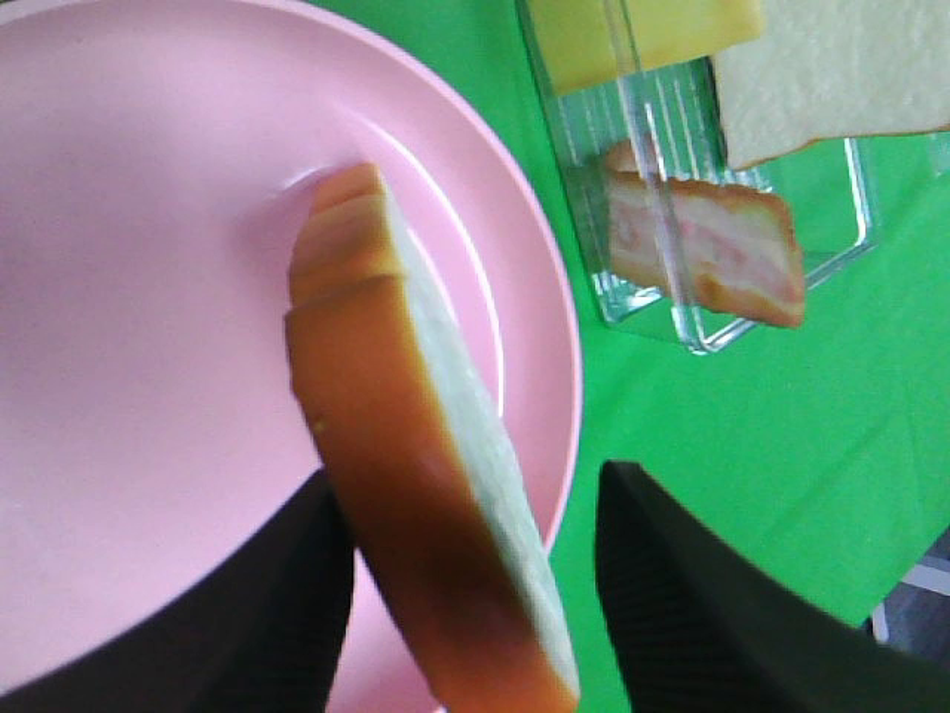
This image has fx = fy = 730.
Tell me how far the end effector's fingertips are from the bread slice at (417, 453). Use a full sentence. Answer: The Euclidean distance from the gripper fingertips to the bread slice at (417, 453) is 1.2 in.
